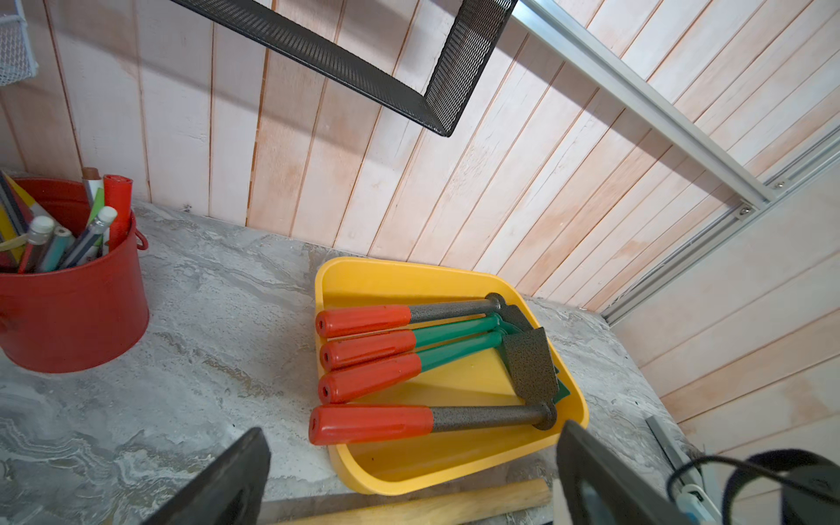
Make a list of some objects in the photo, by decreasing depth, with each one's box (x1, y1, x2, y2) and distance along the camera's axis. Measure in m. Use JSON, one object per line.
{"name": "yellow plastic tray", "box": [315, 257, 589, 495], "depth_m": 0.449}
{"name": "red handled tool", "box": [315, 293, 506, 338], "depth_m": 0.274}
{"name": "red handled tool", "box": [319, 313, 502, 371], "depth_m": 0.252}
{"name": "red handled tool", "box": [318, 329, 504, 404], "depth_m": 0.237}
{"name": "marker pen", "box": [82, 167, 104, 208], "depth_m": 0.223}
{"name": "red handled tool", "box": [309, 402, 557, 445], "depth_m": 0.211}
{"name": "marker pen", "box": [59, 206, 117, 269], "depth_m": 0.177}

